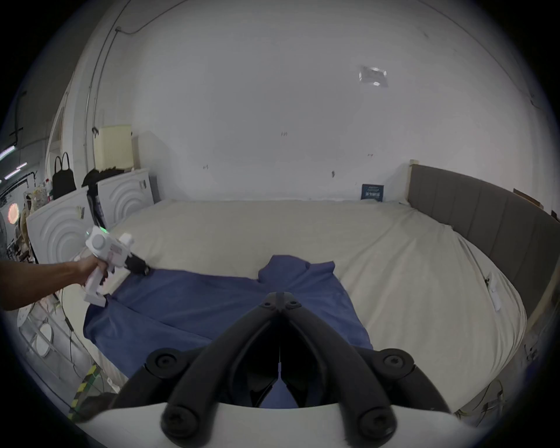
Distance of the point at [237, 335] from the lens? Somewhere near 0.063m.
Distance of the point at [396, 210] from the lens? Somewhere near 0.818m.
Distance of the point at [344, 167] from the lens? Somewhere near 1.056m.
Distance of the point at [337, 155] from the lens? Somewhere near 1.032m.
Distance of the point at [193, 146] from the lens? Somewhere near 1.139m.
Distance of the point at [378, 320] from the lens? Somewhere near 0.265m.
